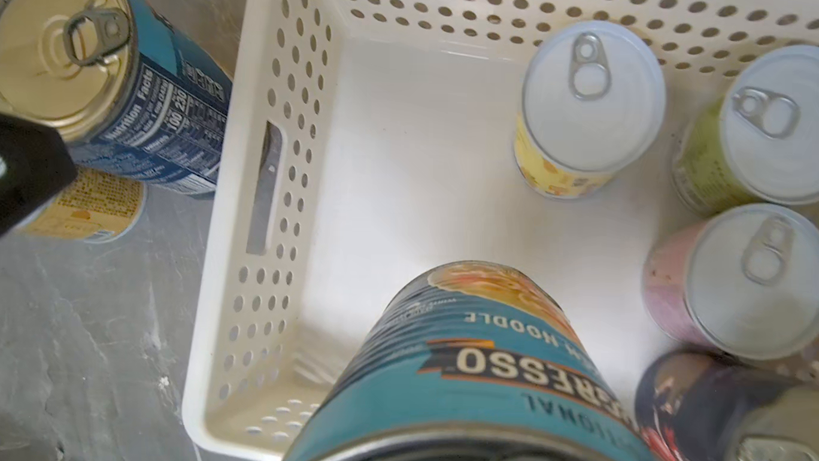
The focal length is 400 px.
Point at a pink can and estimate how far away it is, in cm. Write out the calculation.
Pixel: (741, 277)
Endpoints: (722, 349), (758, 204)
Apparent span = √((758 - 722)² + (349 - 204)²) = 149 px
Physical span ≈ 7.4 cm
Depth = focal length × physical span / apparent span = 400 × 7.4 / 149 = 19.9 cm
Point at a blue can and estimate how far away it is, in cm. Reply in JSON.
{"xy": [473, 352], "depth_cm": 8.2}
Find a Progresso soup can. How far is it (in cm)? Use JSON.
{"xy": [785, 459], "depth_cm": 16.7}
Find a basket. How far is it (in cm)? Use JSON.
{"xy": [397, 27], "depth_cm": 26.2}
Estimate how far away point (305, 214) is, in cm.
27.6
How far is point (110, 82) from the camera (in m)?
0.18
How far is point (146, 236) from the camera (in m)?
0.29
